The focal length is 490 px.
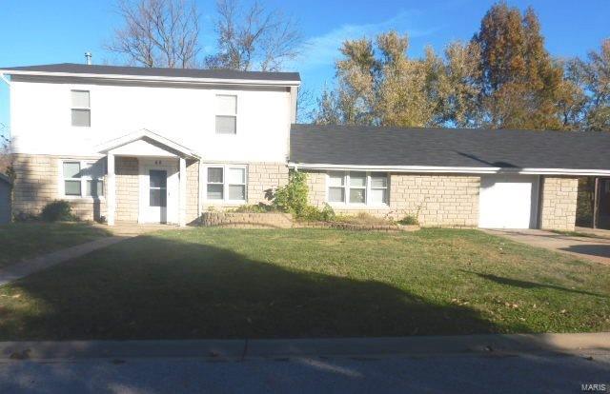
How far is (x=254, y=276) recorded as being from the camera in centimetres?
766

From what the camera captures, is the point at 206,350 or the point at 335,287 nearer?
the point at 206,350

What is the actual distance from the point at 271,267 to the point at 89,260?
11.2 ft

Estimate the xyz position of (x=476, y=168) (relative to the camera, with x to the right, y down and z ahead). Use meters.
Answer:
(5.85, -0.96, 16.70)

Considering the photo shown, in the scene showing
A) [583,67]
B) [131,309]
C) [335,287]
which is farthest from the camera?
[583,67]

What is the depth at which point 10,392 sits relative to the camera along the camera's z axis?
4.02 metres

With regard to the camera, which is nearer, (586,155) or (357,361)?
(357,361)

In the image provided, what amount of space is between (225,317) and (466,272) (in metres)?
4.50

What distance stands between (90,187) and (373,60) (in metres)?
24.0

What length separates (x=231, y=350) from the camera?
4922 mm

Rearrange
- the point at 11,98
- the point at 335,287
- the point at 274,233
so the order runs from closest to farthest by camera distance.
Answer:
1. the point at 335,287
2. the point at 274,233
3. the point at 11,98

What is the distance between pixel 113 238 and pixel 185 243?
7.73 ft

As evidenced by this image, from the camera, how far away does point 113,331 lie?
5281 millimetres

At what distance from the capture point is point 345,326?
5.50 meters

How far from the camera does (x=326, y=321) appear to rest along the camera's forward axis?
18.6 ft

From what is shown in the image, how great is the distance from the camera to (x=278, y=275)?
775cm

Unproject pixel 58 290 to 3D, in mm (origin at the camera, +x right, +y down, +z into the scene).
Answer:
(-3392, 1293, 6730)

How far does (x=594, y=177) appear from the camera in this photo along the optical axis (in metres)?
18.3

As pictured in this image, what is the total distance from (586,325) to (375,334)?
2.51 meters

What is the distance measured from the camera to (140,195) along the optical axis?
16484 millimetres

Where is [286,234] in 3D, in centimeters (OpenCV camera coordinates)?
(-49, 100, 1294)

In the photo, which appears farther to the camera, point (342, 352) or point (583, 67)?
point (583, 67)

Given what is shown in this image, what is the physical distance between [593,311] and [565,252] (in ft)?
18.6
